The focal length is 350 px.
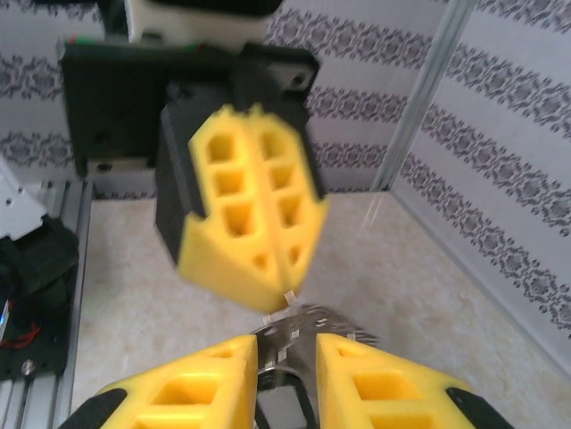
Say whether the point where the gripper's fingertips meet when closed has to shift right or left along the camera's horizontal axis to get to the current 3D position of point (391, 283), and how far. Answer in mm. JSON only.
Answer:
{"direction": "right", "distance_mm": 199}

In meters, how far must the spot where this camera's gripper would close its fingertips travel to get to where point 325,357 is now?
0.019

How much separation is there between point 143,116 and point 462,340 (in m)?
0.629

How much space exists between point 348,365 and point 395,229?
0.778 meters

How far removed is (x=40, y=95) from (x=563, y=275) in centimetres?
94.5

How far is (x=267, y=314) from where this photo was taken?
0.115 m

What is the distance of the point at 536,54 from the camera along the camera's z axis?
62.0cm

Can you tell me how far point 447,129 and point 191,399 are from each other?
86.8 centimetres

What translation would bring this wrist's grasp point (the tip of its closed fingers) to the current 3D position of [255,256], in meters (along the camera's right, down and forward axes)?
(-0.010, -0.024, 0.013)

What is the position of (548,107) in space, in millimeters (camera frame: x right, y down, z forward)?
(460, -194, 609)

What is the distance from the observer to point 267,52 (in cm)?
14.5

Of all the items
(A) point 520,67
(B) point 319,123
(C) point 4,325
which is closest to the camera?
(C) point 4,325

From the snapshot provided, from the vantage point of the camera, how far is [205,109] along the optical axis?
0.115m

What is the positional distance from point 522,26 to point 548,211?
343 millimetres

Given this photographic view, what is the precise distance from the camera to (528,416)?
50.2cm

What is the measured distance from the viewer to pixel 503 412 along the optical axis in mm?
499

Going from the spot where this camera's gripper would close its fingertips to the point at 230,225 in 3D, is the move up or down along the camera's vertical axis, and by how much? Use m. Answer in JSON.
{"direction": "up", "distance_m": 0.033}

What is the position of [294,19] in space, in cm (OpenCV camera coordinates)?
(1.7, -37.1, 65.0)

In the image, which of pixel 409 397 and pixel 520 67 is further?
pixel 520 67

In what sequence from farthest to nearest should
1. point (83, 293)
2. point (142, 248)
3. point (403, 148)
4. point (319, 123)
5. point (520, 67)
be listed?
point (403, 148), point (319, 123), point (520, 67), point (142, 248), point (83, 293)

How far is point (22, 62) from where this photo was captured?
55.0 centimetres

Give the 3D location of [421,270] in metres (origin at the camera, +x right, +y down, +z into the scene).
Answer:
(0.277, 0.106, 0.714)

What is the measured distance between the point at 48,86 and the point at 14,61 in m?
0.052

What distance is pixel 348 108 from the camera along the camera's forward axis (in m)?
0.817

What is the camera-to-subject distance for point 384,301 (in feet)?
2.047

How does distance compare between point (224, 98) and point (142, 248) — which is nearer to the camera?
point (224, 98)
